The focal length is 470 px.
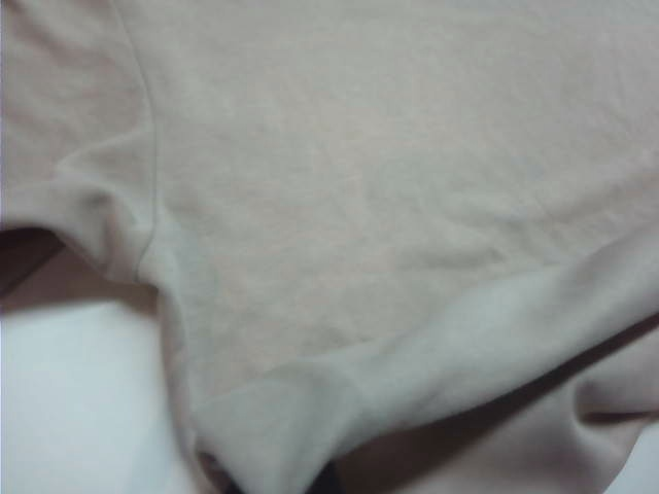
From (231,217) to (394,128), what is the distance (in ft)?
0.305

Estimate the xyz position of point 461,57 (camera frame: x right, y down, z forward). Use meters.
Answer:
(0.067, -0.104, 0.255)

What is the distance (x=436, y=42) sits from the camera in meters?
0.253

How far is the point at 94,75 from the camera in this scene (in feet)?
0.625

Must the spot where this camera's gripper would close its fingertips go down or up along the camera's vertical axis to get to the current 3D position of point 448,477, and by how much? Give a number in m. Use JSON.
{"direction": "down", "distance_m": 0.050}

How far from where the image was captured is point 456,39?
25.8cm

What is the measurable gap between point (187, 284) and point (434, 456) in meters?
0.115

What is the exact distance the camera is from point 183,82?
0.657ft

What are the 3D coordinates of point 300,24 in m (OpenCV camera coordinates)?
(-0.019, -0.110, 0.229)

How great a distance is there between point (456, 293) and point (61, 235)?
15.5 cm

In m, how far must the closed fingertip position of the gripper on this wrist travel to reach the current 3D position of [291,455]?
0.068

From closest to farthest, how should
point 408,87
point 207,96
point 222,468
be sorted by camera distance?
point 222,468
point 207,96
point 408,87

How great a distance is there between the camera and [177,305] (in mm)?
169

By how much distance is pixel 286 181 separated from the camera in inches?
7.93

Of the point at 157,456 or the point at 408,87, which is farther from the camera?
the point at 408,87

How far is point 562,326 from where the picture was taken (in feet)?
0.696

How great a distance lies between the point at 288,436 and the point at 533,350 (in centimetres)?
11.2

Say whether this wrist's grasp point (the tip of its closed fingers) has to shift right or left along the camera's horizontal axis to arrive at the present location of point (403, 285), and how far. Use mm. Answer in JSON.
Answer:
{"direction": "right", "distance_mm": 38}

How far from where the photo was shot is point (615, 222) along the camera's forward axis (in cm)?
25.5

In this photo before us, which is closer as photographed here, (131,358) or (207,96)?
(131,358)

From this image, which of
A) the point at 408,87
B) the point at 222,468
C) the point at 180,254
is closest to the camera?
the point at 222,468

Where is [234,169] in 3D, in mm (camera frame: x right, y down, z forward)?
(-43, -33, 195)

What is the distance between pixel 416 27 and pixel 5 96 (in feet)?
0.637

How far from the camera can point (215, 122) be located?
19.9cm

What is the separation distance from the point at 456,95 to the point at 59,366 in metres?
0.215

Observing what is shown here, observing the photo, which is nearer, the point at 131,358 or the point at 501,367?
the point at 131,358

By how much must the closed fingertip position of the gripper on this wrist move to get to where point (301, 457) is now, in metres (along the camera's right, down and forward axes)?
(-0.003, 0.032, 0.063)
